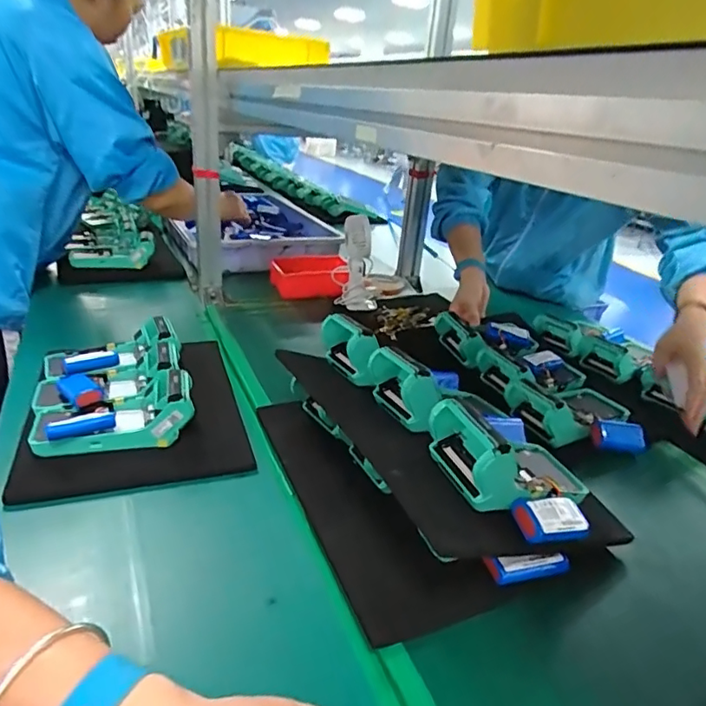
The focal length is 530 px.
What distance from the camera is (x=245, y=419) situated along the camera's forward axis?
68.8cm

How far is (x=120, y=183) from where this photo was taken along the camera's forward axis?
3.068 feet

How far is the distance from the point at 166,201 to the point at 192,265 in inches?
8.21

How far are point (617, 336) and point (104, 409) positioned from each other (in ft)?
2.890

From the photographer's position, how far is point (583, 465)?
65.0cm

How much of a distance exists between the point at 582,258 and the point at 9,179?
44.02 inches

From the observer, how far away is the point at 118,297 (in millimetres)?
1048

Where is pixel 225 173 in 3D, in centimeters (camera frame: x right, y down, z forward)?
(-56.4, -79.3, 235.5)

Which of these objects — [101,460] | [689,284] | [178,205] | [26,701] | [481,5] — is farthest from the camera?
[178,205]

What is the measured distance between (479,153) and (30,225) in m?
0.860

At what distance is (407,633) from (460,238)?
805mm

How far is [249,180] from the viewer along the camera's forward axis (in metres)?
2.275

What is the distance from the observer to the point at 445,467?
0.474 metres

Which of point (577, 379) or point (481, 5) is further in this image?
point (577, 379)

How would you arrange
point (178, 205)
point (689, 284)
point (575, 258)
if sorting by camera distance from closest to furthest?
1. point (689, 284)
2. point (178, 205)
3. point (575, 258)

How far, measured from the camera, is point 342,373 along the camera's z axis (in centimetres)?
64.5

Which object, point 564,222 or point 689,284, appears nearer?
point 689,284

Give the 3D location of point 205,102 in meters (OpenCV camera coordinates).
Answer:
(-0.254, -0.432, 0.922)

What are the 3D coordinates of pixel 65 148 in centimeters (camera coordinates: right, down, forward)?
(-47.5, -33.7, 88.2)

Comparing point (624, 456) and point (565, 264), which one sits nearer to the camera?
point (624, 456)

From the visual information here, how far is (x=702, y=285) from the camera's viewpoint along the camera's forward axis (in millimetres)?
778

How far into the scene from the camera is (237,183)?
230.6cm

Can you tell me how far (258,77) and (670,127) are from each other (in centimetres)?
61.1
